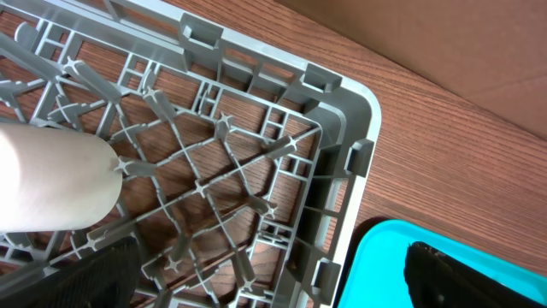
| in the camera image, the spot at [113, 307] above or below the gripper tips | below |
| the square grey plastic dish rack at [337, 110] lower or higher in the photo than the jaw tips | higher |
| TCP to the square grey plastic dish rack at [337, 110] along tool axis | 6.9 inches |
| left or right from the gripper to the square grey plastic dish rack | right |
